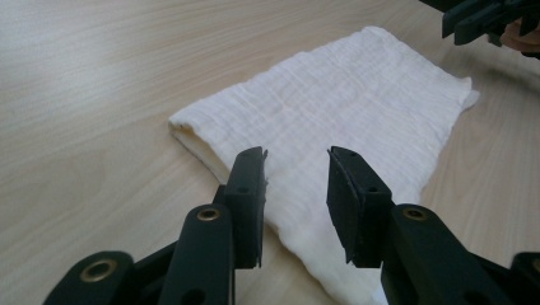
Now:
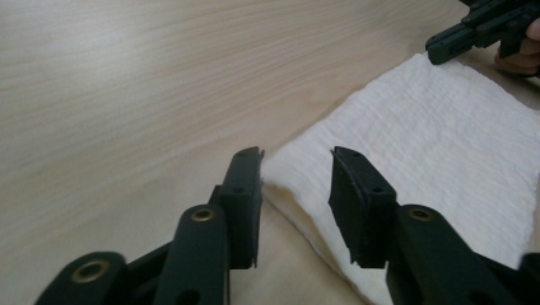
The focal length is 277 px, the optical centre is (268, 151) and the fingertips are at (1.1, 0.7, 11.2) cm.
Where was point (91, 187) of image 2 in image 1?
[21, 161]
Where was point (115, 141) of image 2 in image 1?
[47, 122]
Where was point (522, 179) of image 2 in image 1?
[433, 130]
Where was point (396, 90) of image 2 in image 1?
[319, 59]
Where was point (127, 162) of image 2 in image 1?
[59, 138]
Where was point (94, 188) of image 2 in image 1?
[24, 162]
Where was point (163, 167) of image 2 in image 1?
[93, 140]
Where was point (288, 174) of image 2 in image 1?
[205, 127]
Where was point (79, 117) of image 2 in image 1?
[11, 104]
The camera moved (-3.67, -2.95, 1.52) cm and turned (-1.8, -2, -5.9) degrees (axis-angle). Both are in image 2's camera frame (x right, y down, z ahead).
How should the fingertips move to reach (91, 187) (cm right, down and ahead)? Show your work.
Match in image 1: (21, 161)
Lens distortion: small
With the camera's turn undone = (21, 161) rotated by (1.8, 2, 5.9) degrees = (38, 128)
Parallax in y = 128 − 187 = -59 px
Pixels from centre = 128 − 151 = -23 px
Depth = (focal length × move down − pixels from centre × move ahead) / parallax = (277 × (-2.95) − (-23) × 1.52) / (-59) = (-817.15 − (-34.96)) / (-59) = -782.19 / (-59) = 13.3 cm
Right of the camera = (x − centre x) × depth / focal length = (91 − 268) × 13.3 / 277 = -8.5 cm
Down from the camera = (y − centre y) × depth / focal length = (187 − 151) × 13.3 / 277 = 1.7 cm
Offset = (right, down, depth) − fingertips = (-8.5, 1.7, 13.3) − (1.1, 0.7, 11.2) = (-9.6, 1.0, 2.1) cm
Between the fingers? no
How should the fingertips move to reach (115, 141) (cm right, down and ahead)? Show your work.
Match in image 1: (47, 122)
Lens distortion: small
With the camera's turn undone = (47, 122) rotated by (1.8, 2, 5.9) degrees = (66, 92)
Parallax in x = 66 − 115 = -49 px
Pixels from centre = 66 − 268 = -202 px
Depth = (focal length × move right − pixels from centre × move ahead) / parallax = (277 × (-3.67) − (-202) × 1.52) / (-49) = (-1016.59 − (-307.04)) / (-49) = -709.55 / (-49) = 14.5 cm
Right of the camera = (x − centre x) × depth / focal length = (115 − 268) × 14.5 / 277 = -8.0 cm
Down from the camera = (y − centre y) × depth / focal length = (141 − 151) × 14.5 / 277 = -0.5 cm
Offset = (right, down, depth) − fingertips = (-8.0, -0.5, 14.5) − (1.1, 0.7, 11.2) = (-9.1, -1.2, 3.3) cm
Between the fingers? no
